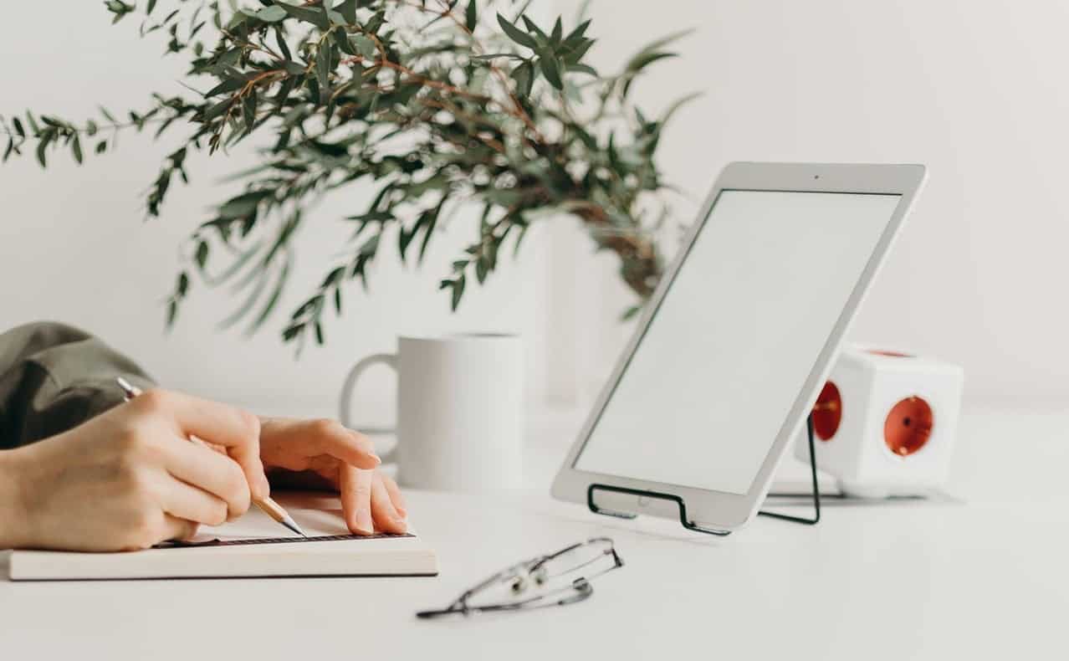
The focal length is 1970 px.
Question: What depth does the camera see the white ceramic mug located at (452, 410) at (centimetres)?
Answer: 129.3

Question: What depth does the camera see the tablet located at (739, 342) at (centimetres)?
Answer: 120.9

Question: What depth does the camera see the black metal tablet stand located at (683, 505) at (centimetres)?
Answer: 115.2

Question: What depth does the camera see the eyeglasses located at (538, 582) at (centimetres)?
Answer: 100.4

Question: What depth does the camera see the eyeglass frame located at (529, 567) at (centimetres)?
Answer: 101.7

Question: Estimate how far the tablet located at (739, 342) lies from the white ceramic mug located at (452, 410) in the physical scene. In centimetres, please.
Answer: 20.3

